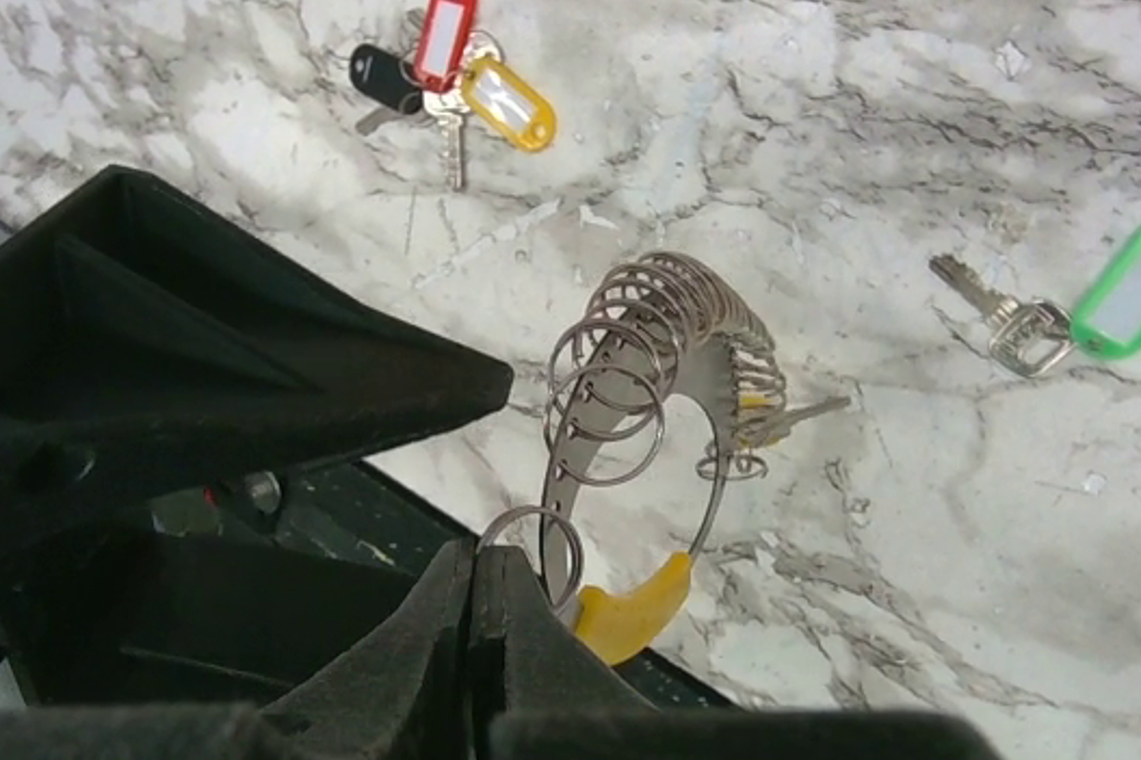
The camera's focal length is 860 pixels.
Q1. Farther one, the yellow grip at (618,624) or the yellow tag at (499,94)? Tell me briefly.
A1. The yellow tag, I'd say.

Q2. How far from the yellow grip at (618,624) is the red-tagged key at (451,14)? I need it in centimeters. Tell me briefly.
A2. Around 29 centimeters.

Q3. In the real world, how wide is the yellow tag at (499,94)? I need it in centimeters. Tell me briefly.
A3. About 2 centimeters across.

